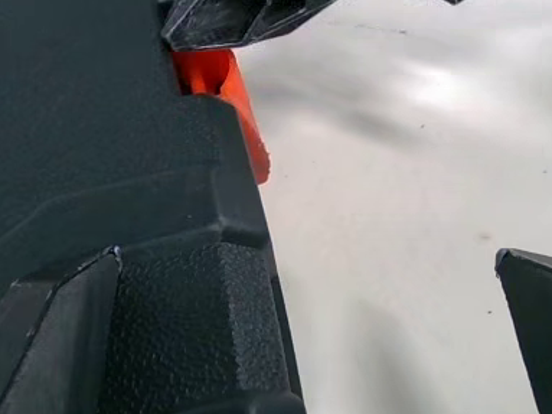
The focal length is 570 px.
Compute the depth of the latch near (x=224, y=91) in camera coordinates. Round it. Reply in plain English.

It's roughly 13 centimeters from the lens.

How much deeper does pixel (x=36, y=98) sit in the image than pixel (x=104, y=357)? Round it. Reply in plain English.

About 3 centimeters further away.

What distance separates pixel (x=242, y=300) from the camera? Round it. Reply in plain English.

About 10 centimeters from the camera.

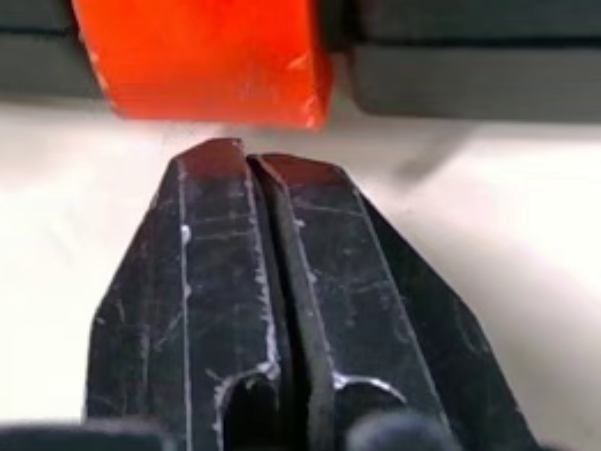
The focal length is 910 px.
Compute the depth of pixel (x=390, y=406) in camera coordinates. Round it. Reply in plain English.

It's roughly 7 centimeters from the lens.

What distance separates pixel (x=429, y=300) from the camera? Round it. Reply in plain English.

About 8 centimeters from the camera.

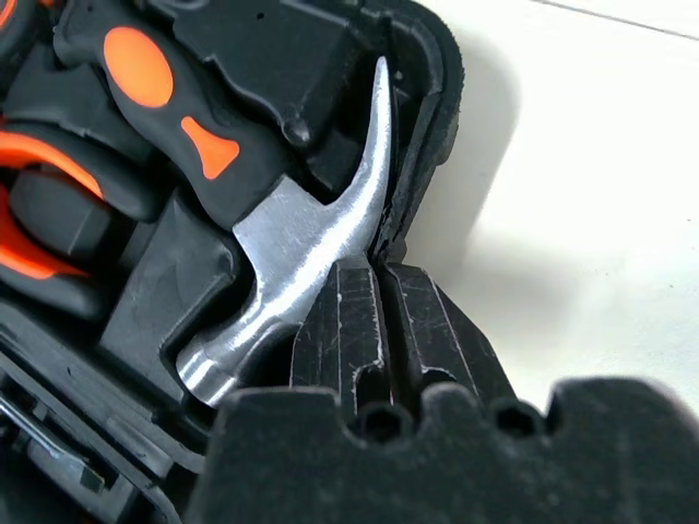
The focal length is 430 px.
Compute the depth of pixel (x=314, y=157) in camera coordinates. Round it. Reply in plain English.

It's roughly 12 centimeters from the lens.

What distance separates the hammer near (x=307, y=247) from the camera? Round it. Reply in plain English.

About 11 centimeters from the camera.

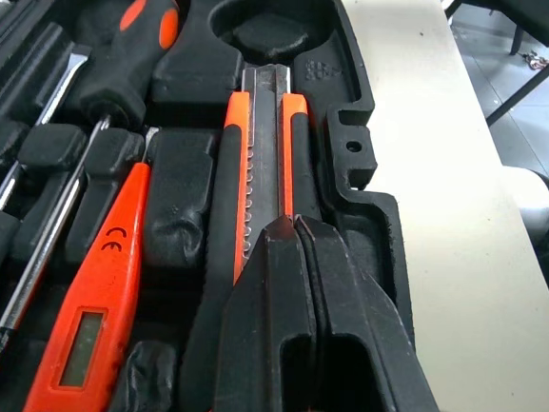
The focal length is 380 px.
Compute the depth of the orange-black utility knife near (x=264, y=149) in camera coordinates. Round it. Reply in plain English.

It's roughly 12 centimeters from the lens.

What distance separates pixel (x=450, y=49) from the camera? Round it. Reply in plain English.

About 18 centimeters from the camera.

